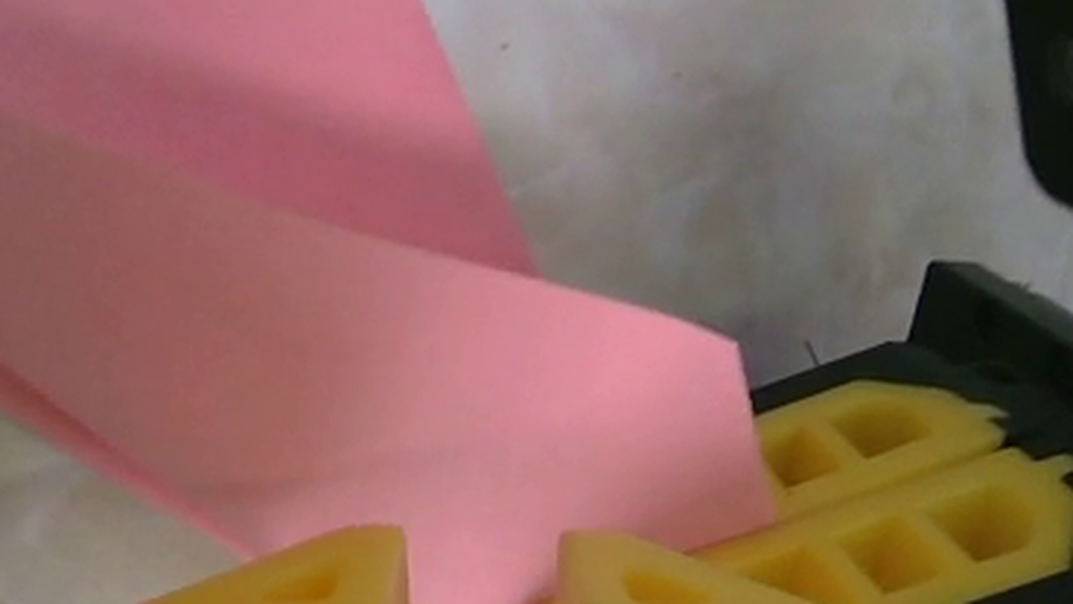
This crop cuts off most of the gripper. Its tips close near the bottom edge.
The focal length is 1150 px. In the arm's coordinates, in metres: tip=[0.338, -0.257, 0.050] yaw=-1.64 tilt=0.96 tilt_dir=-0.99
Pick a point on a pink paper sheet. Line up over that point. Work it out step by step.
Pink paper sheet: at (214, 337)
Where the gripper would land: (274, 524)
Gap right in the picture: about -0.009 m
Gap up in the picture: about 0.018 m
Picture right, in the arm's axes = (cos(yaw), sin(yaw)) = (cos(-1.64), sin(-1.64)) = (-0.069, -0.998)
Picture up, in the arm's axes = (-sin(yaw), cos(yaw)) = (0.998, -0.069)
Move = gap right * picture right + gap up * picture up = -0.009 * (-0.069, -0.998) + 0.018 * (0.998, -0.069) = (0.019, 0.008) m
Target = tip + move = (0.338, -0.257) + (0.019, 0.008) = (0.357, -0.249) m
Distance to move = sqrt(0.019^2 + 0.008^2) = 0.021 m
Lined up before moving (within 0.02 m)? 0.021 >= 0.02, so no
